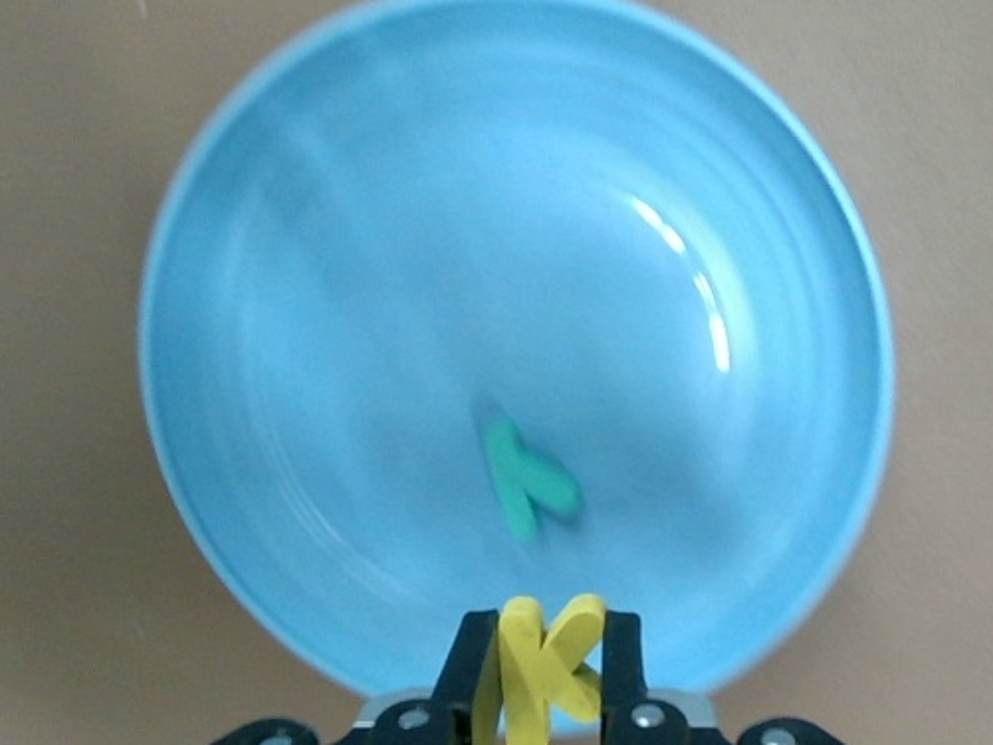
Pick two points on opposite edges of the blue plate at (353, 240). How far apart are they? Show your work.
True size ≈ 19.6 cm
Edge pixels: (139, 342), (890, 329)
Size in the image = √((890 − 139)² + (342 − 329)²) = 751 px
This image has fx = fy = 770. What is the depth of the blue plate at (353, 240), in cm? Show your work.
Depth = focal length × true size / size in the image = 770 × 19.6 / 751 = 20.1 cm
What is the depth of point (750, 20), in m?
0.20
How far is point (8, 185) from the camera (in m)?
0.23
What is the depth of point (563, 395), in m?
0.22
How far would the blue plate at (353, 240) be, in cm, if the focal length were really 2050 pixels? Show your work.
Depth = focal length × true size / size in the image = 2050 × 19.6 / 751 = 53.5 cm
